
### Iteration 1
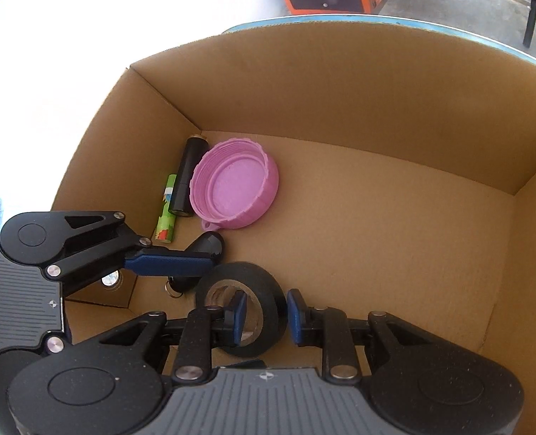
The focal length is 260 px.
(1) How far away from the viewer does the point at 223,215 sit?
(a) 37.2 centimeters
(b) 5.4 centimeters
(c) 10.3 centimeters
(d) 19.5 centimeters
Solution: d
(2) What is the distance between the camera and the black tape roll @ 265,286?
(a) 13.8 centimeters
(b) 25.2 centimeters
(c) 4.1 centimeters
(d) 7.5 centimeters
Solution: a
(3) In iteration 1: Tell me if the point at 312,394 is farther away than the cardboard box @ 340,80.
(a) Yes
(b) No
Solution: b
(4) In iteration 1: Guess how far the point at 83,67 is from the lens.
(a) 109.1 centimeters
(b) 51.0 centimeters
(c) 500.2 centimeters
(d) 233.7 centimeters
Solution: b

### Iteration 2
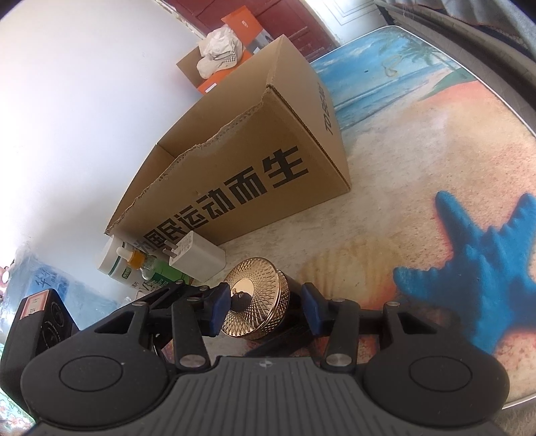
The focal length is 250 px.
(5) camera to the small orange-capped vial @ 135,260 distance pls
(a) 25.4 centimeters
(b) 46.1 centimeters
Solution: a
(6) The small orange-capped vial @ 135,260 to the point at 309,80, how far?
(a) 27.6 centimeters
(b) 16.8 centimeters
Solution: a
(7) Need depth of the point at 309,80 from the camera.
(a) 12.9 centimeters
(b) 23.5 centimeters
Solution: b
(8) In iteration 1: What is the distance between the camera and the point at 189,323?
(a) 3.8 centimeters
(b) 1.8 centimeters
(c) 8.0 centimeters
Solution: c
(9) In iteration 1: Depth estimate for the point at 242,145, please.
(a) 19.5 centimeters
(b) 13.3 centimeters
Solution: a
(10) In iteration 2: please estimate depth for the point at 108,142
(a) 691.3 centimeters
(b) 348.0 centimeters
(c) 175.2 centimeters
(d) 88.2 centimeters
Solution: d
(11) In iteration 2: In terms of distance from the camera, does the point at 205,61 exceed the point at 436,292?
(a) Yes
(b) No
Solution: a
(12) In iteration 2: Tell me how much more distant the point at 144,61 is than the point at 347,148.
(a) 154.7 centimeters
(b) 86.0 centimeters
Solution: b
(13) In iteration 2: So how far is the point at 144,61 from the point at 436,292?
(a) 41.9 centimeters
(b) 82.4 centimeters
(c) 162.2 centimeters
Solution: c
